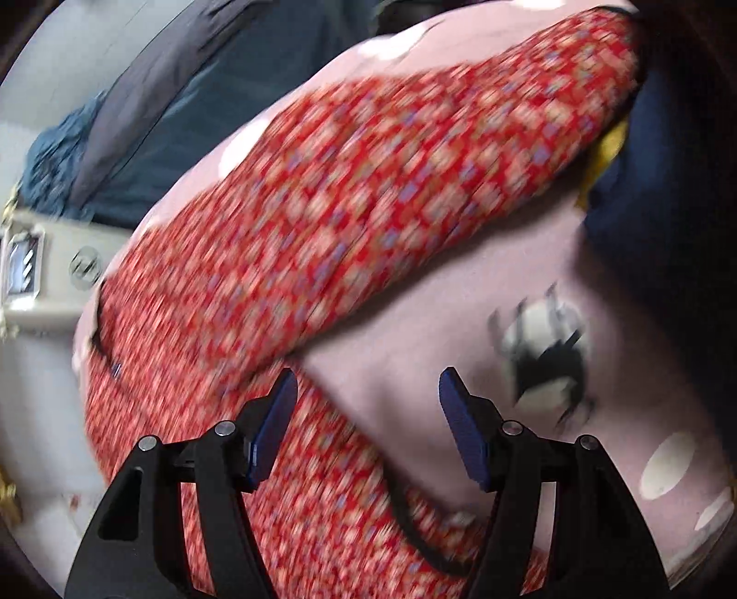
From the camera's viewpoint, the closer of point (x=445, y=289) and point (x=136, y=410) is point (x=445, y=289).
In this image, the depth of point (x=554, y=341) is roughly 0.14 m.
The depth of point (x=605, y=352) is 0.12 m.
